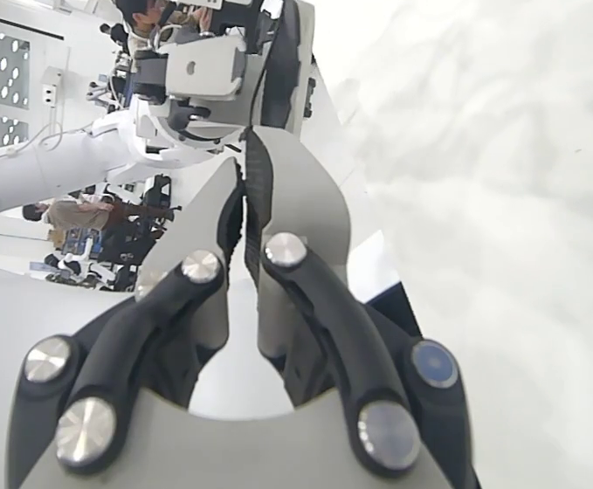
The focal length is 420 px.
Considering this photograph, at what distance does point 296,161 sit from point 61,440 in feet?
0.256

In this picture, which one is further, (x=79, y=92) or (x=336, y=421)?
(x=79, y=92)

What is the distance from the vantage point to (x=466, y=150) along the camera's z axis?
0.263m

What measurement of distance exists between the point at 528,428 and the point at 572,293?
0.069 metres

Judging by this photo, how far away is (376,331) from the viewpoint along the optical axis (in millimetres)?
80

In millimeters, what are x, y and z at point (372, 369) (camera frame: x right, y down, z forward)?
(12, 19, 71)

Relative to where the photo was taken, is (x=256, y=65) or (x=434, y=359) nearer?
(x=434, y=359)

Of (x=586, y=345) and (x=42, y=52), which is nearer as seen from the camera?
(x=586, y=345)

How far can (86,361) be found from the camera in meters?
0.071

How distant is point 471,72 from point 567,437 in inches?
8.11

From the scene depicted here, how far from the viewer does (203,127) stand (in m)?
0.206

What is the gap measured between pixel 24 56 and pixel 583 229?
605.2cm

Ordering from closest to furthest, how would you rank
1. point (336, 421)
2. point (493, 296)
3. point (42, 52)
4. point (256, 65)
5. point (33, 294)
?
point (336, 421) → point (256, 65) → point (493, 296) → point (33, 294) → point (42, 52)

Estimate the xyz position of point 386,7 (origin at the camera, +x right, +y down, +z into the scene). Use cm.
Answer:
(8.7, -22.3, 34.3)

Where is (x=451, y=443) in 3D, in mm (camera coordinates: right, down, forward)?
(24, 30, 73)

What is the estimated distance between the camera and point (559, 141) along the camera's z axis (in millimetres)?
215

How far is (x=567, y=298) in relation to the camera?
0.695 ft

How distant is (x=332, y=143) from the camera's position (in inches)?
66.40

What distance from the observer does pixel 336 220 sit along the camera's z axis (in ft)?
0.335

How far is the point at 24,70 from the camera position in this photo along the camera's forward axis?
444.3 cm

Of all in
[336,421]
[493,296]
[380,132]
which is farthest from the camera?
[380,132]

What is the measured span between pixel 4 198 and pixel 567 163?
1.971 ft

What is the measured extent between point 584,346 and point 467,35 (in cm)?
19.8
